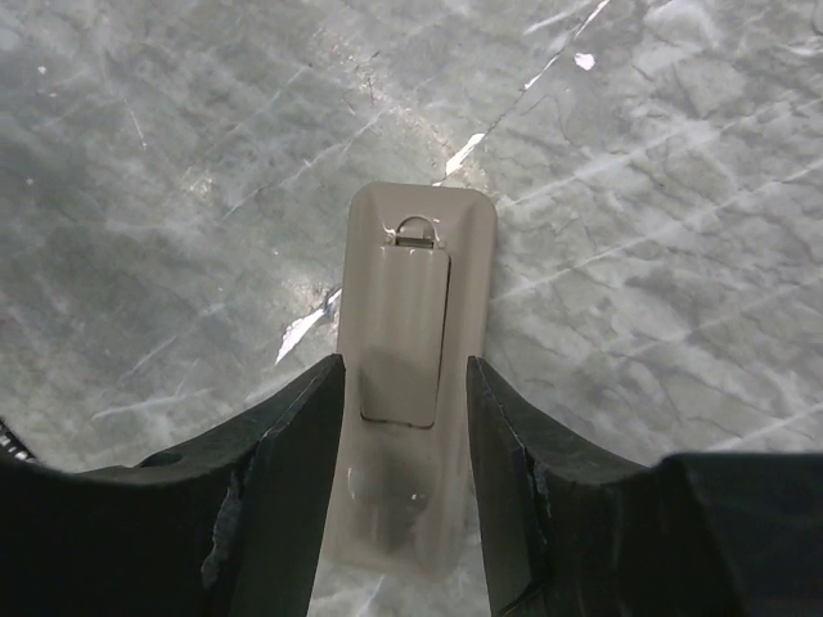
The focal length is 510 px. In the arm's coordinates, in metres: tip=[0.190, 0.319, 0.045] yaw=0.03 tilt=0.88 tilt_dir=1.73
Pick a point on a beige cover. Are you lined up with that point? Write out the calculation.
Beige cover: pixel (421, 241)
Going straight down, the gripper lands at: (410, 363)
Gap right in the image ≈ 0.004 m
Gap up in the image ≈ 0.039 m
Image right, in the arm's axes = (cos(yaw), sin(yaw)) = (cos(0.03), sin(0.03)) = (1.000, 0.030)
Image up, in the arm's axes = (-sin(yaw), cos(yaw)) = (-0.030, 1.000)
Move = gap right × image right + gap up × image up = 0.004 × (1.000, 0.030) + 0.039 × (-0.030, 1.000) = (0.003, 0.039) m
Goal = tip + move = (0.190, 0.319) + (0.003, 0.039) = (0.193, 0.358) m
Distance to move = √(0.003² + 0.039²) = 0.039 m
Lined up (within 0.02 m)? 0.039 ≥ 0.02, so no
